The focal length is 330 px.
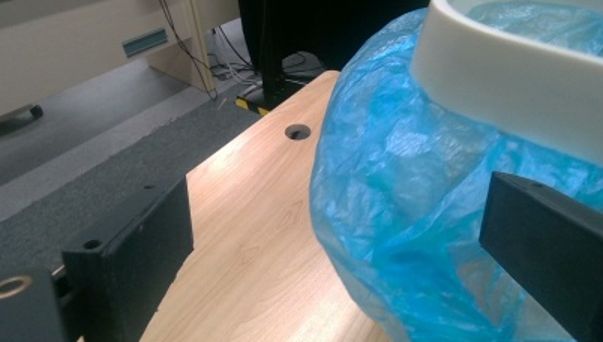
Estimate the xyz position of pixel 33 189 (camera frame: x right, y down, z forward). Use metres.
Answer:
(-1.067, 0.075, 1.285)

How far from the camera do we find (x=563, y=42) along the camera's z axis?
20.3 cm

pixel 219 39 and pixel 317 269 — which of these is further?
pixel 219 39

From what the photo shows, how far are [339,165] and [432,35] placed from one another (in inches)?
2.60

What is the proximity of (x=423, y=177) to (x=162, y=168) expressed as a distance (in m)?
1.40

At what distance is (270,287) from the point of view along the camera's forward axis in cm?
39.5

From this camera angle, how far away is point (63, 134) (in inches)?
60.36

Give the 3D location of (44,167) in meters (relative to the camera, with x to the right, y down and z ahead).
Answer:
(-1.098, -0.016, 1.376)

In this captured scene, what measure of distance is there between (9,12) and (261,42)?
906 mm

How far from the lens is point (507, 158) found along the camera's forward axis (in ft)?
0.40

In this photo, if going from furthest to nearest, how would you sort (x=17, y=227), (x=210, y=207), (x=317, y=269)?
(x=17, y=227), (x=210, y=207), (x=317, y=269)

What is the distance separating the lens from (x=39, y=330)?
1.84 inches

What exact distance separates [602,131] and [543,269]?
0.07 meters

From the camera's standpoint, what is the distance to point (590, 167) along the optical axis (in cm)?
11.5

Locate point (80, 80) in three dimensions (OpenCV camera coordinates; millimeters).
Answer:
(-877, -360, 1275)

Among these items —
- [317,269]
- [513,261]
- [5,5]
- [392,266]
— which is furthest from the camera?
[5,5]

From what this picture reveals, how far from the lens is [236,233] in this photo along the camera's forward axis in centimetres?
44.9

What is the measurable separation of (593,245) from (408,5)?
4.572 ft

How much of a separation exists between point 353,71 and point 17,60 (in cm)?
137.6

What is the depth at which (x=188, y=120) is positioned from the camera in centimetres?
161.3

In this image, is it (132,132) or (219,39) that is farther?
(219,39)

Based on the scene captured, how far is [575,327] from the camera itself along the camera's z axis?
0.07 m

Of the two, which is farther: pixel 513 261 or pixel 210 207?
pixel 210 207
